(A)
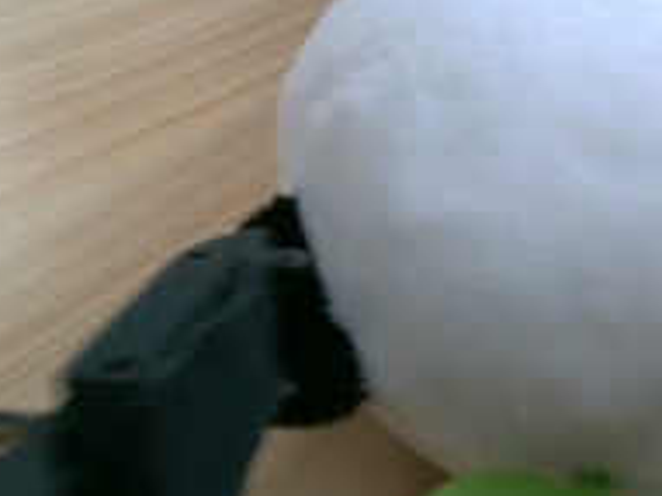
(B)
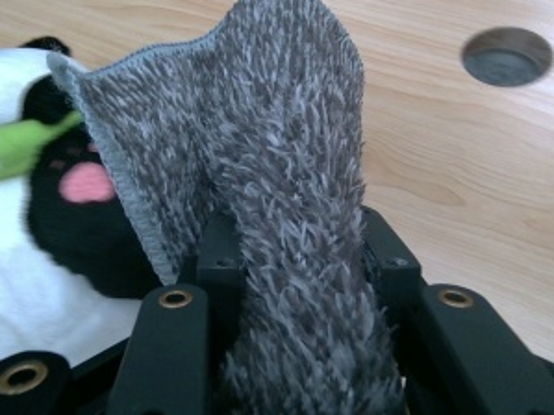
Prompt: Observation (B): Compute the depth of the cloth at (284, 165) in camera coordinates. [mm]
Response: 85 mm

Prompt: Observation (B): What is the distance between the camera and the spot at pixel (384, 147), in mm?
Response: 235 mm

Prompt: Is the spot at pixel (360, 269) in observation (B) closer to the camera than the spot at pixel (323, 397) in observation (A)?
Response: Yes

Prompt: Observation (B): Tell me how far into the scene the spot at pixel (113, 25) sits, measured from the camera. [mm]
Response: 336 mm

